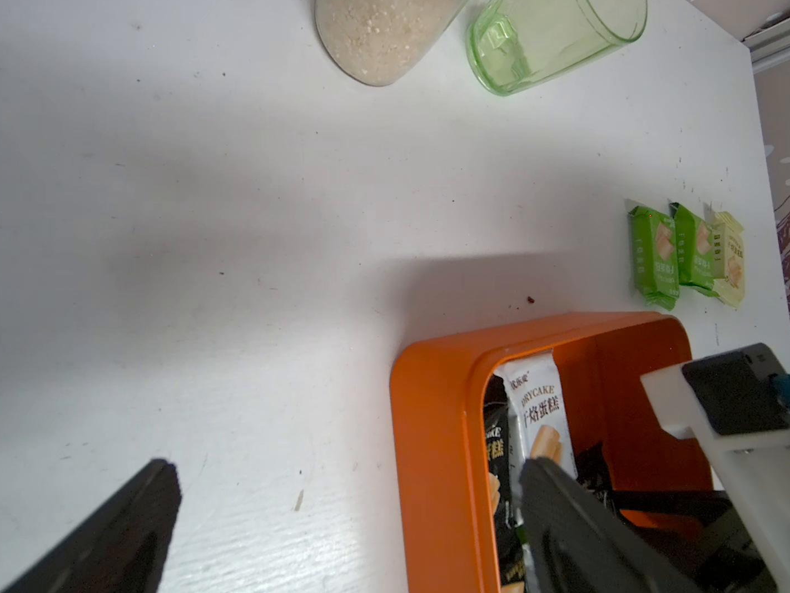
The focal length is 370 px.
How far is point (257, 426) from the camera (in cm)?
16.3
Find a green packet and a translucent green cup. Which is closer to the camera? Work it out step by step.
Green packet: pixel (693, 230), depth ≈ 35.1 cm
Translucent green cup: pixel (567, 9), depth ≈ 19.2 cm
Compare the depths: 19.2 < 35.1
Answer: translucent green cup
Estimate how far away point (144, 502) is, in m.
0.08
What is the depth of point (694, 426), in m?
0.16
